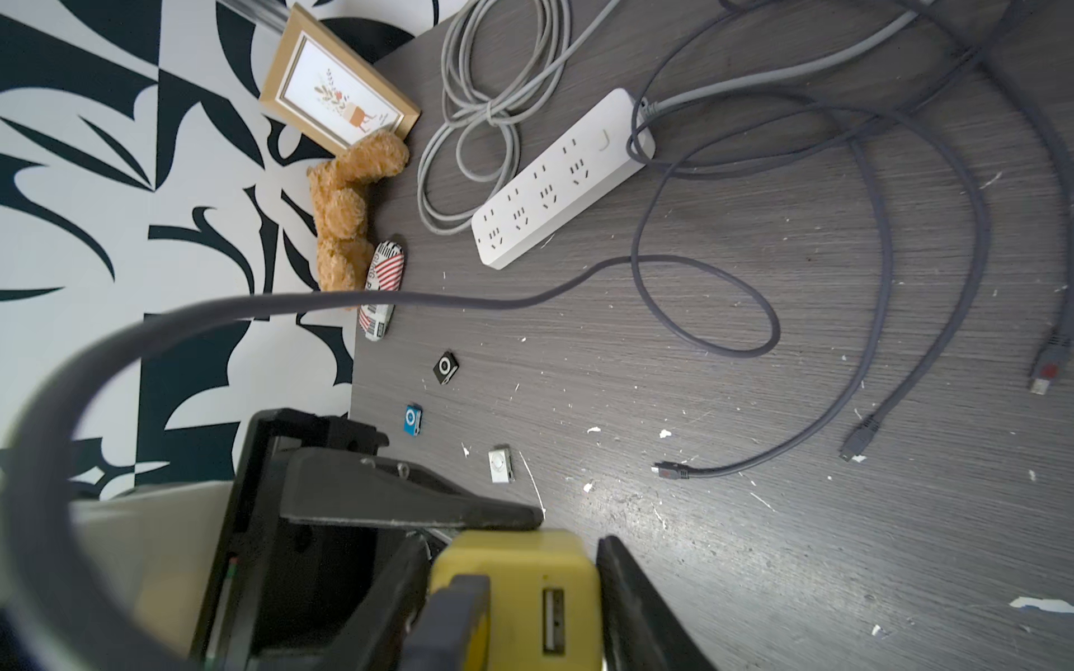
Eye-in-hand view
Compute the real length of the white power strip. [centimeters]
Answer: 21.6
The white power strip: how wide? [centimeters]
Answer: 8.1
